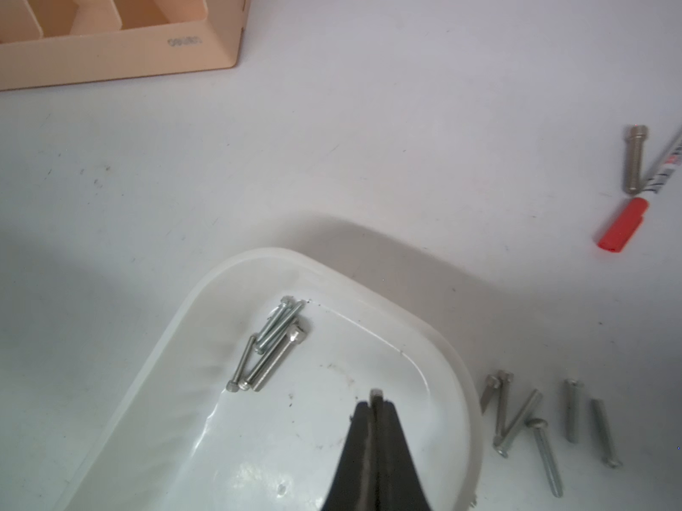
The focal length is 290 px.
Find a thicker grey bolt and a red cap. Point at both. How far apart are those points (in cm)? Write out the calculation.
Thicker grey bolt: at (231, 387), depth ~ 19.6 cm
Red cap: at (620, 231), depth ~ 19.2 cm
Gap in the image plane ~ 28.1 cm
Depth gap = 19.6 - 19.2 = 0.4 cm
Straight-line distance = sqrt(gap in the image plane**2 + depth gap**2) = sqrt(28.1**2 + 0.4**2) = 28.1 cm
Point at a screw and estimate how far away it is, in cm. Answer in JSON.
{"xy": [598, 405], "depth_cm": 17.2}
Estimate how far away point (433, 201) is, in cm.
22.1
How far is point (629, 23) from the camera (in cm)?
24.7
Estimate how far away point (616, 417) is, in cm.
17.1
